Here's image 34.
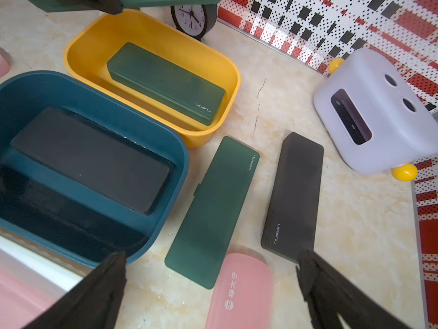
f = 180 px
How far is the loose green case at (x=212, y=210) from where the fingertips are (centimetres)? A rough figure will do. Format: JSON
{"estimate_cm": 17}
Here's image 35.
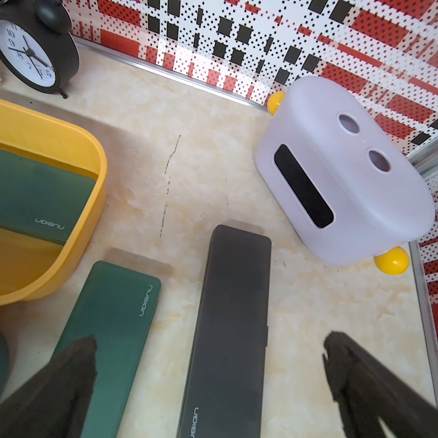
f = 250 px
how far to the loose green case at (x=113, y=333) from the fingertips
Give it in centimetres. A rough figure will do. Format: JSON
{"estimate_cm": 16}
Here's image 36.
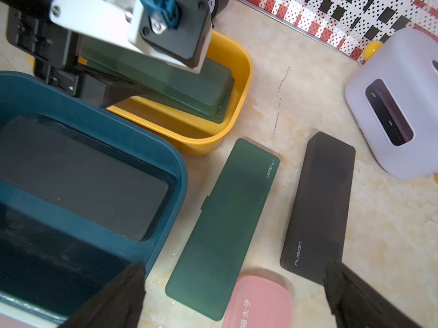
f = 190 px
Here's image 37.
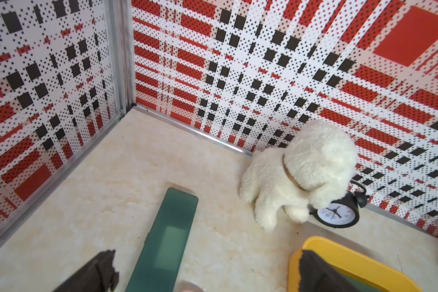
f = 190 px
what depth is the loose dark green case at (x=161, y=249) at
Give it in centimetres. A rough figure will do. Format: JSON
{"estimate_cm": 33}
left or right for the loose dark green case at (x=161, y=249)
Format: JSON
{"estimate": "left"}
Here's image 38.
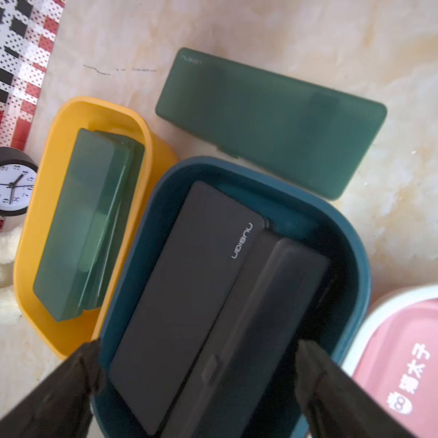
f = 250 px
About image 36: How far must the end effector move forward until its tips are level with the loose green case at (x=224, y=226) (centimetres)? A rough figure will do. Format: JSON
{"estimate_cm": 12}
